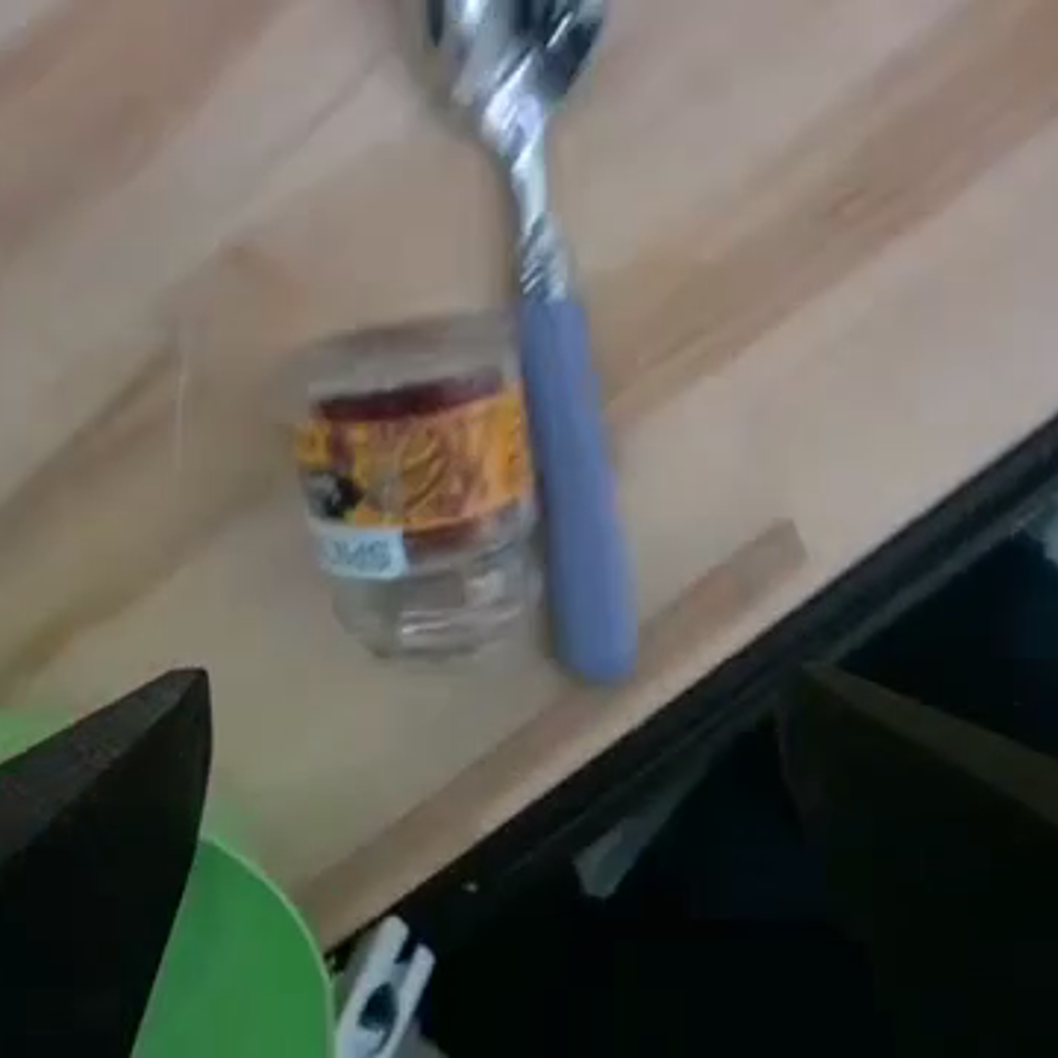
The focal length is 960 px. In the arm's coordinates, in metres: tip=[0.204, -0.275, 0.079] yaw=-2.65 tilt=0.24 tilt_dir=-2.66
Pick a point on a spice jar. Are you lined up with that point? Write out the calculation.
Spice jar: pixel (412, 421)
Going straight down, the gripper lands at: (392, 538)
Error right in the image ≈ 0.004 m
Error up in the image ≈ 0.020 m
Image right, in the arm's axes = (cos(yaw), sin(yaw)) = (cos(-2.65), sin(-2.65)) = (-0.882, -0.472)
Image up, in the arm's axes = (-sin(yaw), cos(yaw)) = (0.472, -0.882)
Move = error right · image right + error up · image up = 0.004 · (-0.882, -0.472) + 0.020 · (0.472, -0.882) = (0.006, -0.020) m
Target = tip + move = (0.204, -0.275) + (0.006, -0.020) = (0.210, -0.295) m
Length of the move = √(0.006² + (-0.020)²) = 0.021 m
Lined up (within 0.02 m)? 0.021 ≥ 0.02, so no
